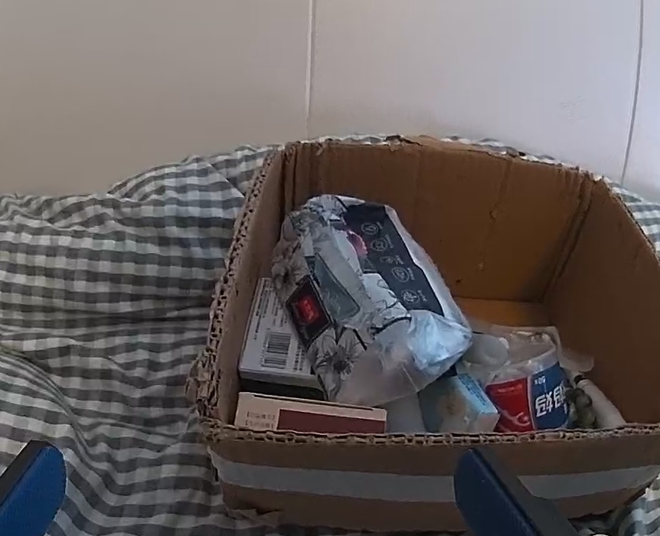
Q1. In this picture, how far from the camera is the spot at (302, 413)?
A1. From where the picture was taken, the spot at (302, 413) is about 21 centimetres away.

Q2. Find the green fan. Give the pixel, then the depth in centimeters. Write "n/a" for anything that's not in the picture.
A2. n/a

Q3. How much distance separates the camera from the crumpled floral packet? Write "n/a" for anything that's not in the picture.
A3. The estimated depth of the crumpled floral packet from the camera is 22 centimetres.

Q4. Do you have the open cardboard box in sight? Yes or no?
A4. yes

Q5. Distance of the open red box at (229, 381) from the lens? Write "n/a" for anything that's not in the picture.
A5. n/a

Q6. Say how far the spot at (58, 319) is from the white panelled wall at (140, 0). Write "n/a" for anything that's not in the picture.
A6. The segment joining the spot at (58, 319) and the white panelled wall at (140, 0) has a length of 32 centimetres.

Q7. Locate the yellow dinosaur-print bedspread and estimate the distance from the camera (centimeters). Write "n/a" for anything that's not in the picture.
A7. n/a

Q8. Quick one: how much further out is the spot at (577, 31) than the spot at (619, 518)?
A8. The front-to-back separation from the spot at (619, 518) back to the spot at (577, 31) is 18 centimetres.

